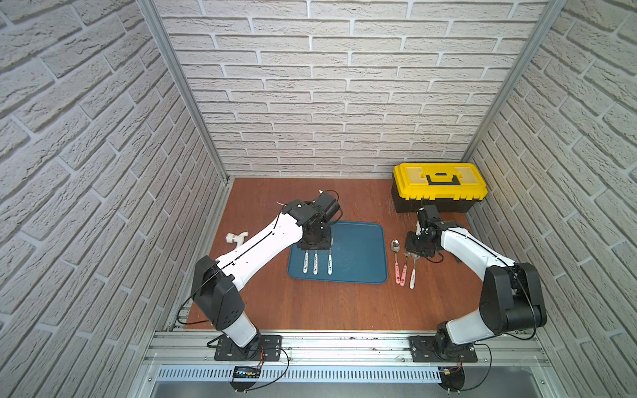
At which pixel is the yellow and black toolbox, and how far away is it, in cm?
(416, 188), 97.7 cm
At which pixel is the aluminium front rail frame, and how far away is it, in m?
(304, 359), 0.745 m
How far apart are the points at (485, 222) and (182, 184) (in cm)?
123.8
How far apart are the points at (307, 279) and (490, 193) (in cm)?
81.6
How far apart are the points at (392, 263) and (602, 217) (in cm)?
58.2
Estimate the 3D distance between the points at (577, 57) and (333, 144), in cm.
80.5
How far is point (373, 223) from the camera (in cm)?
106.7
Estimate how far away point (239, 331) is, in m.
0.58
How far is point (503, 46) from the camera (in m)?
0.80
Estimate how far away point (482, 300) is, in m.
0.49
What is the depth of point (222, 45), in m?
0.80
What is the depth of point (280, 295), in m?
0.87
